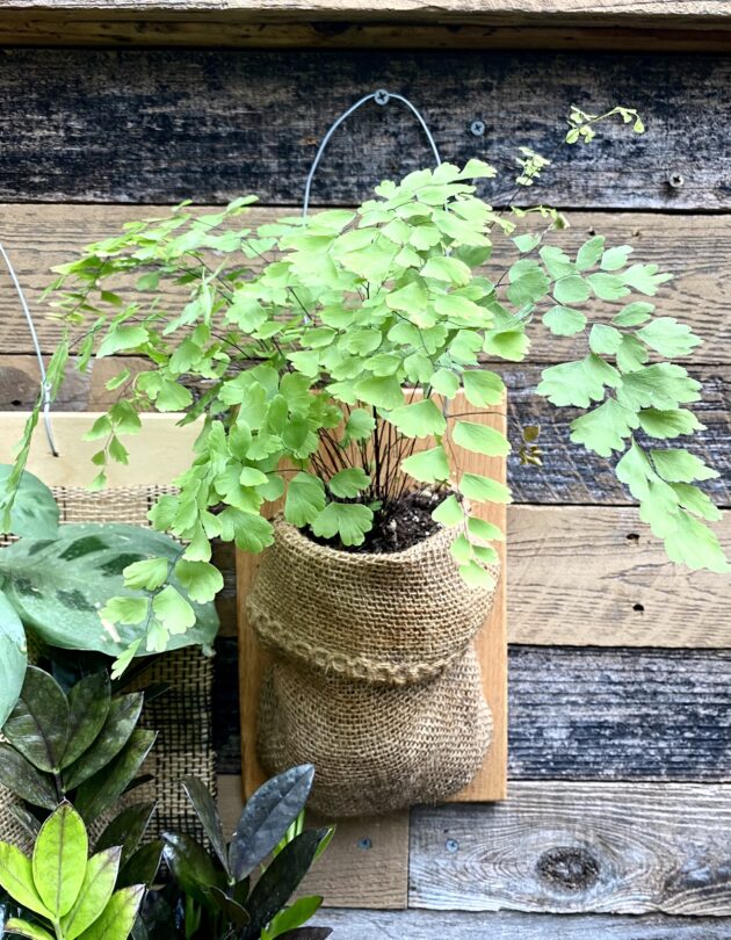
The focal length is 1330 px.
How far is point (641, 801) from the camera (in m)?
0.87
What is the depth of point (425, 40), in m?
0.85
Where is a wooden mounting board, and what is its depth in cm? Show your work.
Position in the image: (484, 642)
Endpoints: (244, 781), (505, 523)
Apparent span = √((505 − 244)² + (781 − 523)²) = 367 px
Actual span ≈ 23.2 cm
Depth = focal length × actual span ÷ apparent span = 1330 × 23.2 ÷ 367 = 84.1 cm
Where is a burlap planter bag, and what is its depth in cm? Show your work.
Position in the image: (370, 672)
Endpoints: (280, 519), (407, 804)
Apparent span = √((407 − 280)² + (804 − 519)²) = 312 px
Actual span ≈ 18.0 cm
Depth = focal length × actual span ÷ apparent span = 1330 × 18.0 ÷ 312 = 76.7 cm
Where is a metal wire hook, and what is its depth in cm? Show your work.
Position in the image: (345, 115)
Endpoints: (305, 181), (411, 103)
Apparent span = √((411 − 305)² + (181 − 103)²) = 132 px
Actual span ≈ 8.5 cm
Depth = focal length × actual span ÷ apparent span = 1330 × 8.5 ÷ 132 = 85.6 cm
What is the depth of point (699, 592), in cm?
87.1
